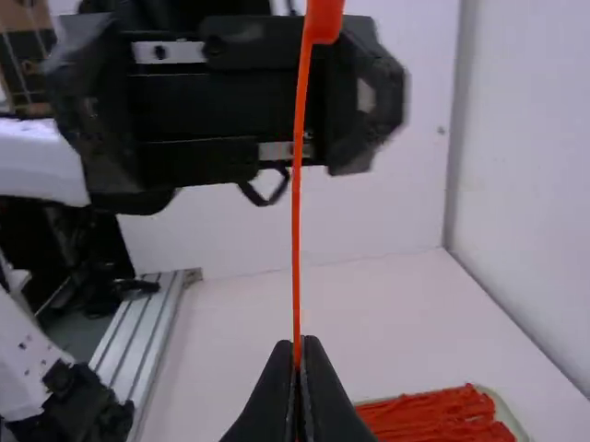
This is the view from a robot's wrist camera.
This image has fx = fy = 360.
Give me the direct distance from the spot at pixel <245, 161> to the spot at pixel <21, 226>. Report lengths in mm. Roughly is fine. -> 2085
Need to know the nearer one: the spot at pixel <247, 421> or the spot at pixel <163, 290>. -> spot at pixel <247, 421>
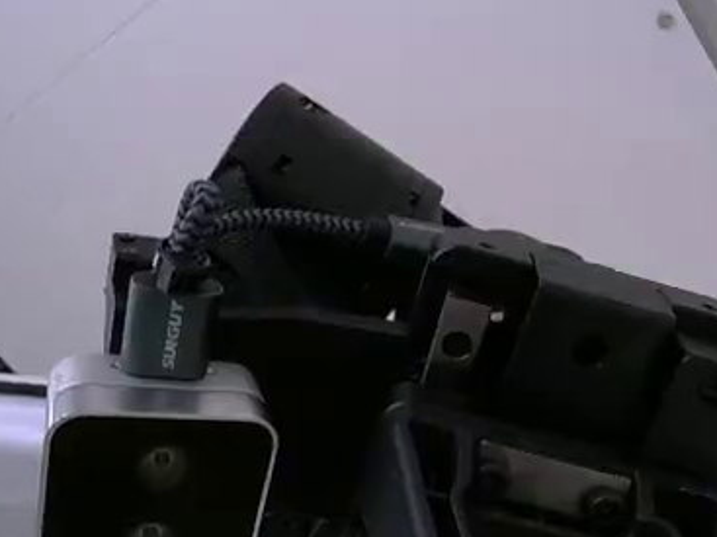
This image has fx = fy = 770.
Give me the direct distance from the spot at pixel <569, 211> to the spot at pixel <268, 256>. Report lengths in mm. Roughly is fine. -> 648
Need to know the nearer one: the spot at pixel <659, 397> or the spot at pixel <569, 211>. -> spot at pixel <659, 397>
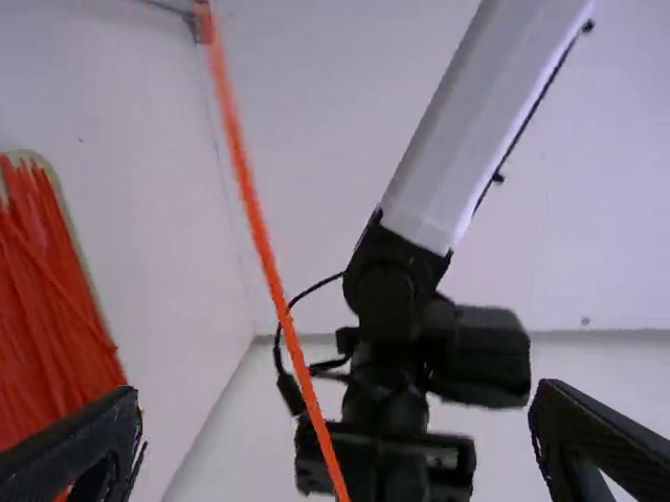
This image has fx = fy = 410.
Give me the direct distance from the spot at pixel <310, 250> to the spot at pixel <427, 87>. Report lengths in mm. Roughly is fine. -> 384
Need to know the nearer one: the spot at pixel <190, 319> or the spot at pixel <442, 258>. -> spot at pixel <442, 258>
